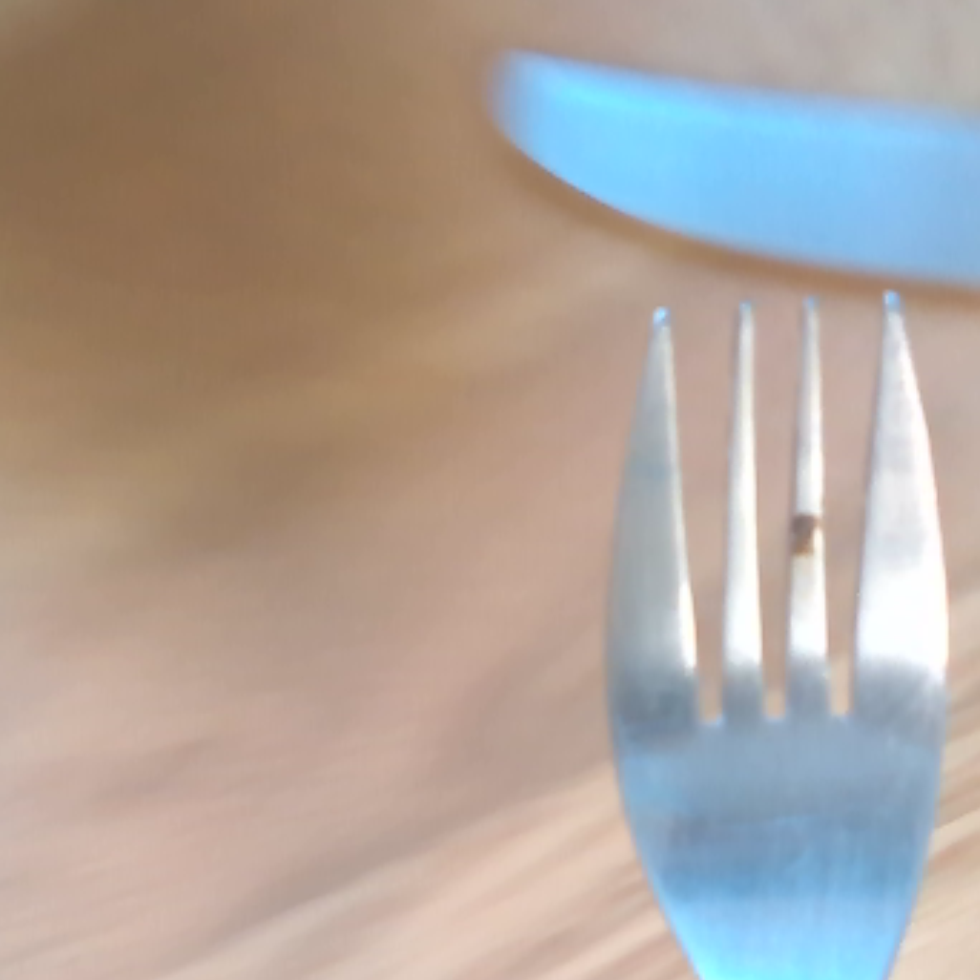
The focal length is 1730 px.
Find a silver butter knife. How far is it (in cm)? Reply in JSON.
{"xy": [935, 196], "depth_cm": 22.2}
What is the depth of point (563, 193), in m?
0.230
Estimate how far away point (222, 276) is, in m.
0.233
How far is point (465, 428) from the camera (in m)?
0.227
